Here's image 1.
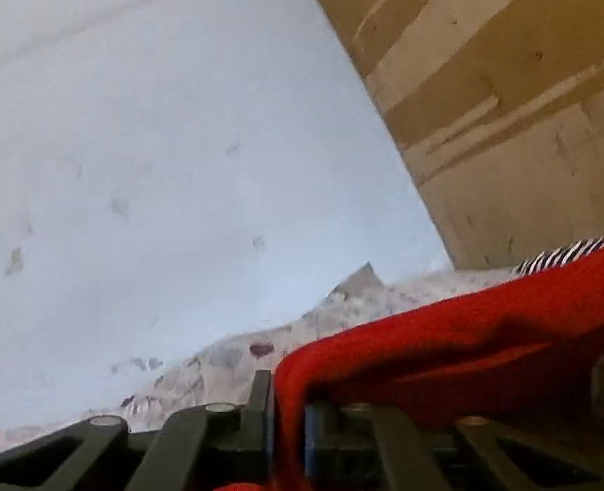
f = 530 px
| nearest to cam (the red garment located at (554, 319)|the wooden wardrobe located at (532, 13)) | red garment |
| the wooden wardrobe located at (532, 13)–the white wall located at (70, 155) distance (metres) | 1.5 |
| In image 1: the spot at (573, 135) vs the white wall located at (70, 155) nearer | spot at (573, 135) |
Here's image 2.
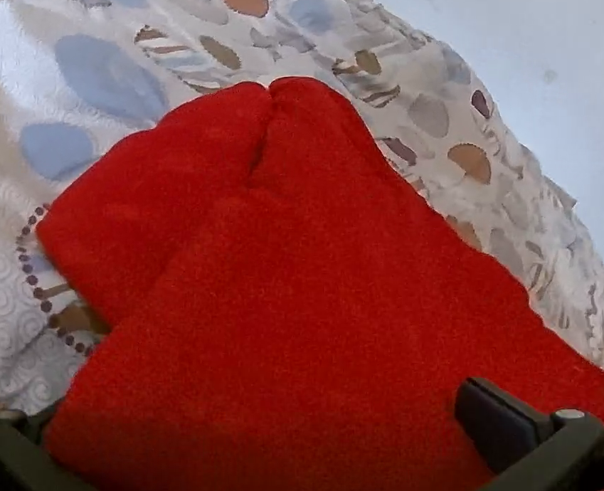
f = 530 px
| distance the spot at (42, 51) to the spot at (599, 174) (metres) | 1.6 |
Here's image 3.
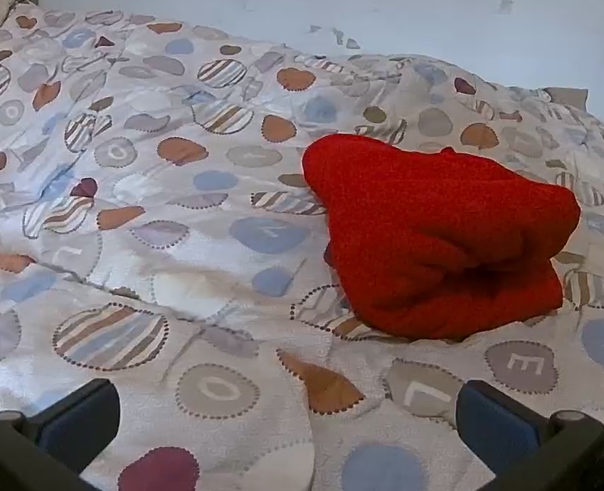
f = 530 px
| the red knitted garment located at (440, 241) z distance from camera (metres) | 0.3 |
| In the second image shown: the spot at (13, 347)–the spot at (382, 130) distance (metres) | 0.4 |
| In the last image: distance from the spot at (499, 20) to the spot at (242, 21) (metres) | 0.8 |
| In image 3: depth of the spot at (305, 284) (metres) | 0.4 |
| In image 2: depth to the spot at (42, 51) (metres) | 0.2 |
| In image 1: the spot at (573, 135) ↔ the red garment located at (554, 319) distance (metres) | 1.1 |
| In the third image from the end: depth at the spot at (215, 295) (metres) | 1.7 |
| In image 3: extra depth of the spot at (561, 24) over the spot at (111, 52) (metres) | 0.6 |
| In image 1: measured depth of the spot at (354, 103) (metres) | 1.9 |
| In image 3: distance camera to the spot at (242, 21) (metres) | 1.6 |
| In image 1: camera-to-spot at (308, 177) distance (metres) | 1.8 |
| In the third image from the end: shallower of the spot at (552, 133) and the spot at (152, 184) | spot at (552, 133) |
